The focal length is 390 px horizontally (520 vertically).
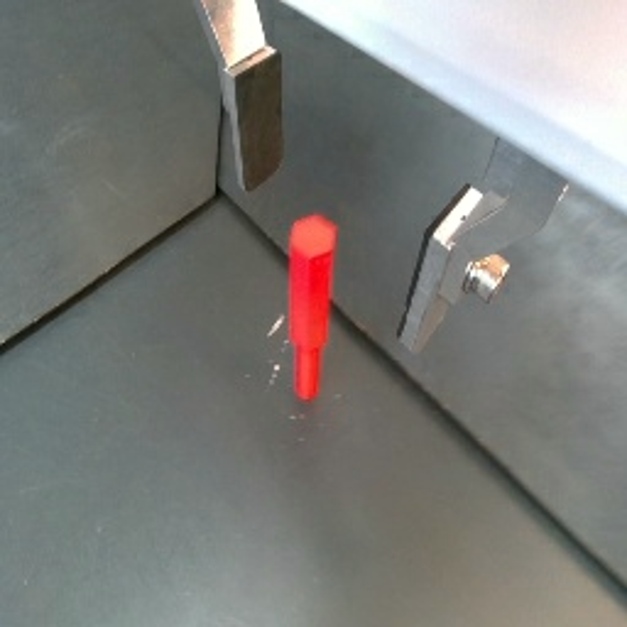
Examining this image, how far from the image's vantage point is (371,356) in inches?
10.64

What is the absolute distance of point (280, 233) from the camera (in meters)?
0.31

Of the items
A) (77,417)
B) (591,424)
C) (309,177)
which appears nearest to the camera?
(591,424)

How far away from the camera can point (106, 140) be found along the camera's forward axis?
293mm

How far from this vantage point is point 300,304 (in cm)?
19.5

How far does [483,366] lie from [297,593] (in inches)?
5.71

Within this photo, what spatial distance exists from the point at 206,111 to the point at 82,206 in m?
0.12

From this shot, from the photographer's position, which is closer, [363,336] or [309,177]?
[363,336]

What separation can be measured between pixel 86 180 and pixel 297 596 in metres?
0.26

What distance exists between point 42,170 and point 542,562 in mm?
368

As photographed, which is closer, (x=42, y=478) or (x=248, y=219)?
(x=42, y=478)

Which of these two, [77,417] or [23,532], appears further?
[77,417]

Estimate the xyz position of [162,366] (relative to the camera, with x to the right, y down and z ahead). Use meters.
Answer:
(-0.098, 0.026, 0.262)

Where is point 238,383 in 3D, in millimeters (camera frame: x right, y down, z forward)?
(-45, 34, 257)

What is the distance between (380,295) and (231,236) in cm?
13.6

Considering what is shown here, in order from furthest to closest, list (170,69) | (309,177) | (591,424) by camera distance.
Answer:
(170,69)
(309,177)
(591,424)

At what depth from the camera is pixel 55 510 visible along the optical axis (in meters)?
0.21

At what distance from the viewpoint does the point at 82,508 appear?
0.701 ft

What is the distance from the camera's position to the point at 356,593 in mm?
197

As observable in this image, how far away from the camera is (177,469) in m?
0.23

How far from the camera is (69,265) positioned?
11.04 inches

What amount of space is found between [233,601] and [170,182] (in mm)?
244

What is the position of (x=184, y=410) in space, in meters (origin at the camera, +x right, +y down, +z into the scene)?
(-0.078, 0.045, 0.246)
